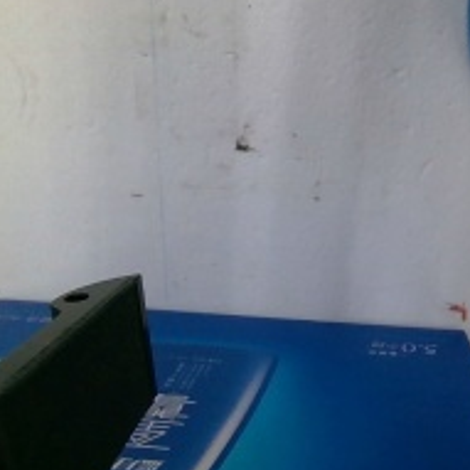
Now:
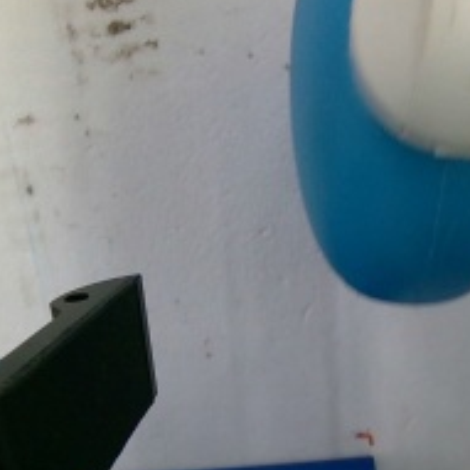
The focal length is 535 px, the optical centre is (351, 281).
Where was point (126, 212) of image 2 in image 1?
[258, 28]
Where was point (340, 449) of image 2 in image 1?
[433, 318]
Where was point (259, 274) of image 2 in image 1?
[385, 118]
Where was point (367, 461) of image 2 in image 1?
[460, 334]
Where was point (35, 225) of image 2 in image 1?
[160, 27]
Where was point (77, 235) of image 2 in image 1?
[203, 45]
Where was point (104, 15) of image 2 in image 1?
out of view
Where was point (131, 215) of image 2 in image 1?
[263, 32]
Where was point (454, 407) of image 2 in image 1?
out of view
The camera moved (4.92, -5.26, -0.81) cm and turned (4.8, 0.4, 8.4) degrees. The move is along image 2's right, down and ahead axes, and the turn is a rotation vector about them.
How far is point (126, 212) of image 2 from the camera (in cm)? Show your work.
Same point in image 1: (258, 28)
Lens distortion: small
Corrected for the turn = (258, 28) rotated by (-4.8, -0.4, -8.4) degrees = (226, 96)
Disparity in y = 96 - 212 = -116 px
Pixels from centre = 96 - 281 = -185 px
Depth = (focal length · move down - pixels from centre · move ahead) / disparity = (535 · (-5.26) - (-185) · (-0.81)) / (-116) = (-2814.1 - 149.85) / (-116) = -2963.95 / (-116) = 25.6 cm
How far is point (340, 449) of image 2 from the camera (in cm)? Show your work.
Same point in image 1: (433, 318)
Lens distortion: small
Corrected for the turn = (433, 318) rotated by (-4.8, -0.4, -8.4) degrees = (438, 351)
Disparity in x = 438 - 340 = 98 px
Pixels from centre = 438 - 351 = 87 px
Depth = (focal length · move right - pixels from centre · move ahead) / disparity = (535 · 4.92 - 87 · (-0.81)) / 98 = (2632.2 - (-70.47)) / 98 = 2702.67 / 98 = 27.6 cm
